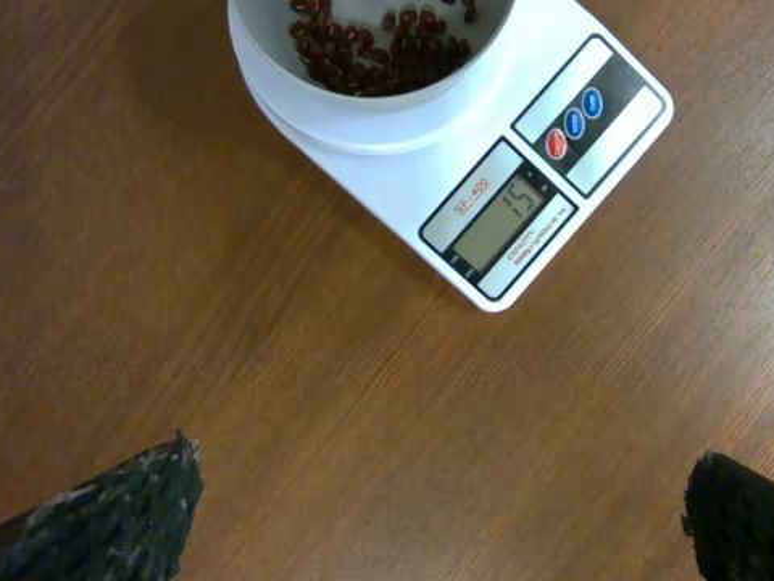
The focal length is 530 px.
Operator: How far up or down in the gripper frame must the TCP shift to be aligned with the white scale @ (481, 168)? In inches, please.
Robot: Up: 0.4 in
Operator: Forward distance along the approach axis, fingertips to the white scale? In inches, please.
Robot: 7.8 in
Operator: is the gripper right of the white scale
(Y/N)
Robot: N
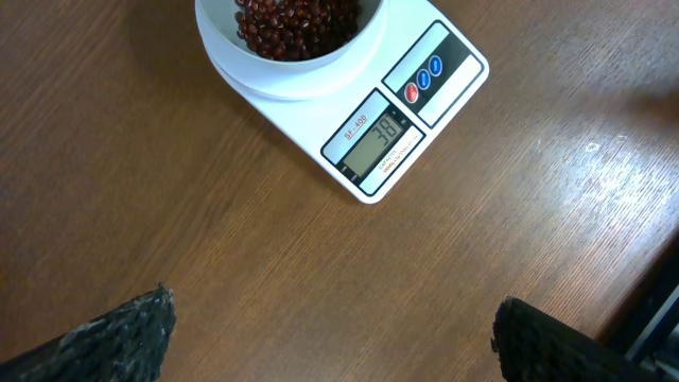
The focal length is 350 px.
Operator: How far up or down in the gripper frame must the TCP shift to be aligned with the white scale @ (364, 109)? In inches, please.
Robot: Up: 0.4 in
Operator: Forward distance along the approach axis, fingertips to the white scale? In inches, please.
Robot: 7.9 in
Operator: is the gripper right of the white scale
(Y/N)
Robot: N
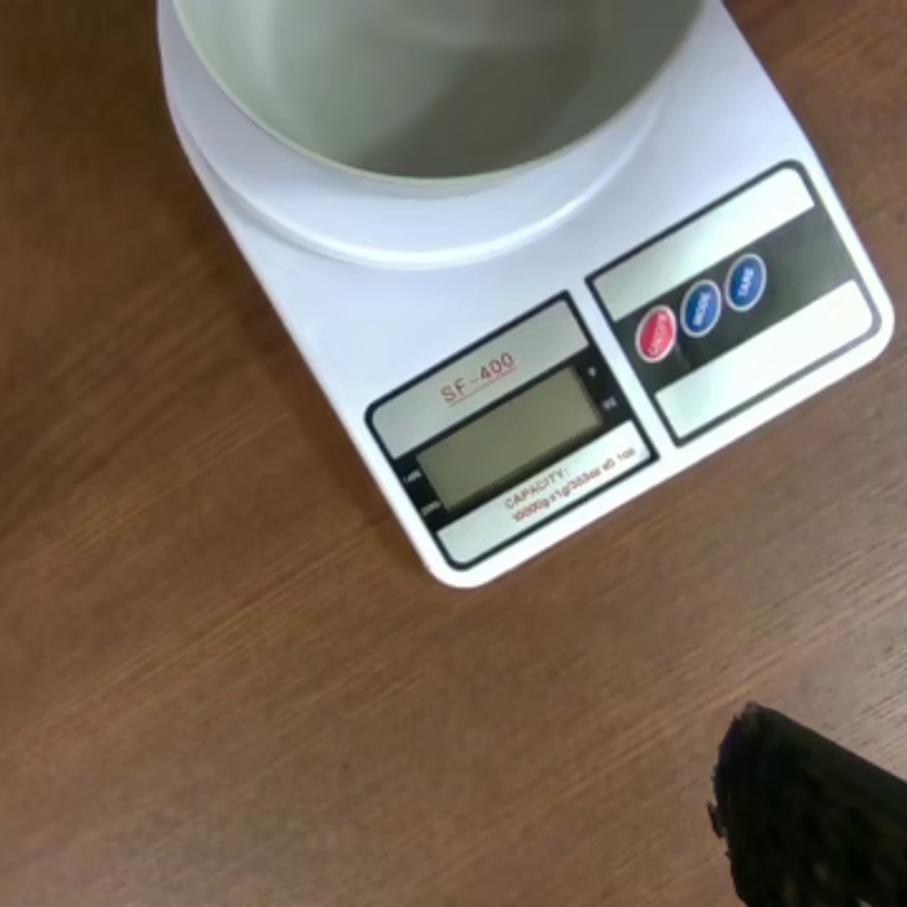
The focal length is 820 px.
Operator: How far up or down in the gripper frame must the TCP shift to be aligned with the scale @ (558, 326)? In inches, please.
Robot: Up: 0.1 in
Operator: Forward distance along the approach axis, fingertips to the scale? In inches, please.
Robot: 6.1 in
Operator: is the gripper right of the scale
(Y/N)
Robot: N
